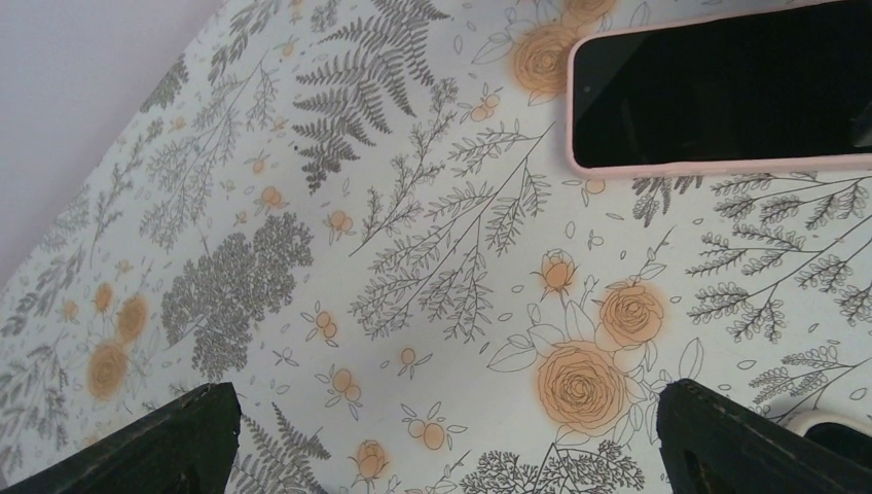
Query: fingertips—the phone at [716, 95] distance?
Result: It's 20.0 centimeters.
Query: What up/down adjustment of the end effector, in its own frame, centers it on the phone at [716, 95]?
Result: The gripper should go 4.8 centimeters up.
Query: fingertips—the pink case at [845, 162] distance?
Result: It's 20.3 centimeters.
